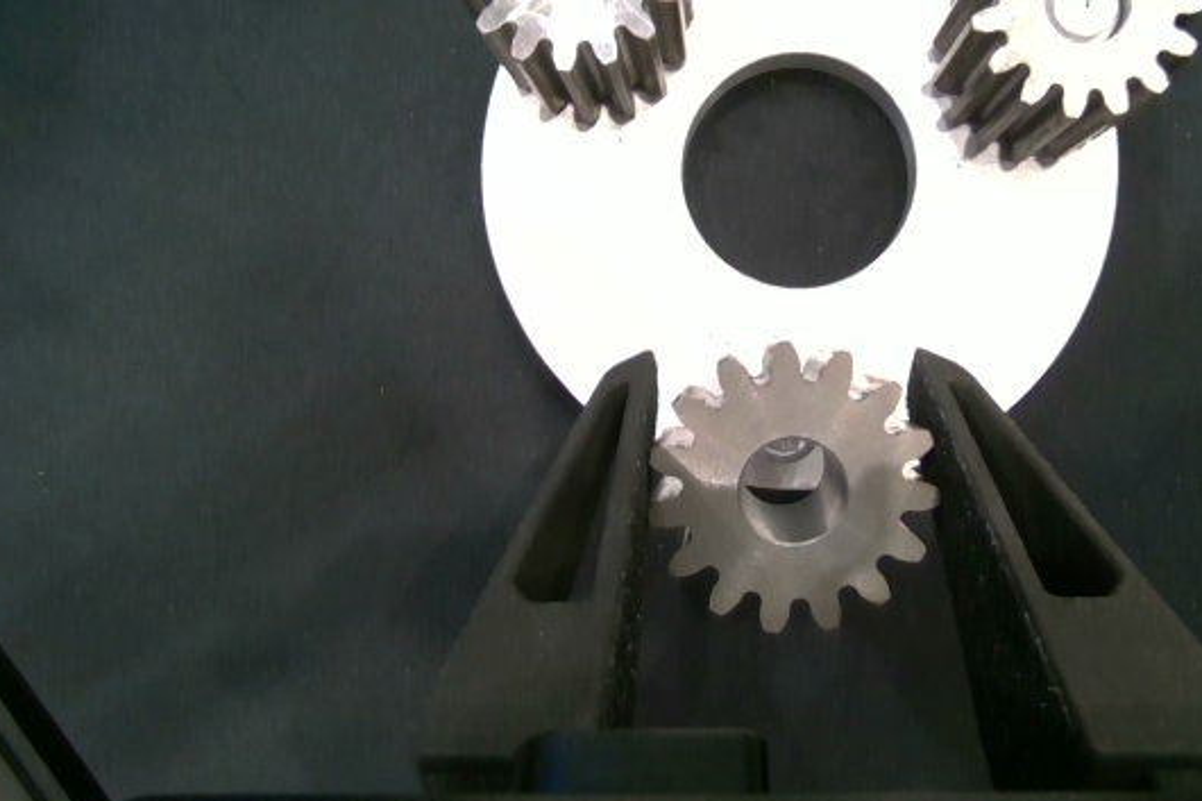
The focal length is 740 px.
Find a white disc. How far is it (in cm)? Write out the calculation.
Position in the image: (971, 293)
Endpoints: (488, 226), (1115, 186)
Size in the image = sqrt((1115 - 488)^2 + (226 - 186)^2) = 628 px
Real size ≈ 13.5 cm
Depth = focal length * real size / size in the image = 740 * 13.5 / 628 = 15.9 cm
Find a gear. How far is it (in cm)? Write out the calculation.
Position in the image: (790, 416)
Endpoints: (659, 497), (914, 477)
Size in the image = sqrt((914 - 659)^2 + (497 - 477)^2) = 256 px
Real size ≈ 3.5 cm
Depth = focal length * real size / size in the image = 740 * 3.5 / 256 = 10.1 cm
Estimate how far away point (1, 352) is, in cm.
17.0
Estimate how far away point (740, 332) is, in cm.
15.9
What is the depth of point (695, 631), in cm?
16.8
